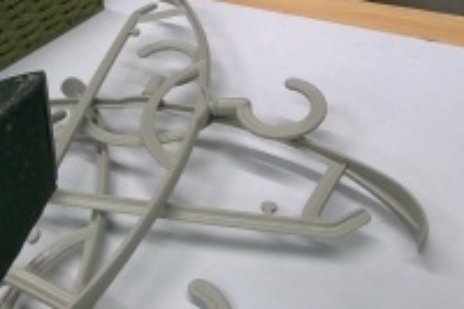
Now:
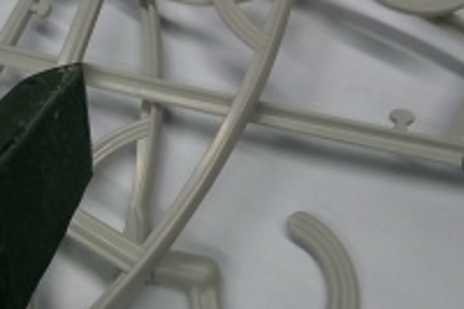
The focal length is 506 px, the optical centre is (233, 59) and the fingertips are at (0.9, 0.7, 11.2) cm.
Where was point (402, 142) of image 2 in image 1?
[267, 222]
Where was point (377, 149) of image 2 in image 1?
[251, 229]
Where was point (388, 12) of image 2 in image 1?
[266, 143]
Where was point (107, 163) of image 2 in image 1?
[62, 260]
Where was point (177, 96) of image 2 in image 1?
[116, 204]
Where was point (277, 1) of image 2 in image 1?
[185, 137]
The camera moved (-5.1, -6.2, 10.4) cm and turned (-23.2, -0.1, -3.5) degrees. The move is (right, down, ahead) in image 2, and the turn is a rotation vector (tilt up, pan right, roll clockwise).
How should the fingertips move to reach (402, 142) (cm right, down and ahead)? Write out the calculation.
In image 1: (267, 222)
Lens distortion: small
Without the rotation = (267, 222) rotated by (23.2, 0.1, 3.5) degrees = (263, 13)
Shift in x = 263 − 402 = -139 px
Pixels from centre = 263 − 233 = 30 px
Depth = (focal length × move right − pixels from centre × move ahead) / shift = (506 × (-5.1) − 30 × 10.4) / (-139) = (-2580.6 − 312) / (-139) = -2892.6 / (-139) = 20.8 cm
Right of the camera = (x − centre x) × depth / focal length = (402 − 233) × 20.8 / 506 = 6.9 cm
Down from the camera = (y − centre y) × depth / focal length = (142 − 59) × 20.8 / 506 = 3.4 cm
From the fingertips = (right, down, depth) − fingertips = (6.9, 3.4, 20.8) − (0.9, 0.7, 11.2) = (6.0, 2.7, 9.6) cm
Between the fingers? no
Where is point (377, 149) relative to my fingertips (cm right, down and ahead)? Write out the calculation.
In image 1: (251, 229)
Lens distortion: small
Without the rotation = (251, 229) rotated by (23.2, 0.1, 3.5) degrees = (247, 19)
Shift in x = 247 − 377 = -130 px
Pixels from centre = 247 − 233 = 14 px
Depth = (focal length × move right − pixels from centre × move ahead) / shift = (506 × (-5.1) − 14 × 10.4) / (-130) = (-2580.6 − 145.6) / (-130) = -2726.2 / (-130) = 21.0 cm
Right of the camera = (x − centre x) × depth / focal length = (377 − 233) × 21.0 / 506 = 6.0 cm
Down from the camera = (y − centre y) × depth / focal length = (149 − 59) × 21.0 / 506 = 3.7 cm
From the fingertips = (right, down, depth) − fingertips = (6.0, 3.7, 21.0) − (0.9, 0.7, 11.2) = (5.1, 3.0, 9.8) cm
Between the fingers? no
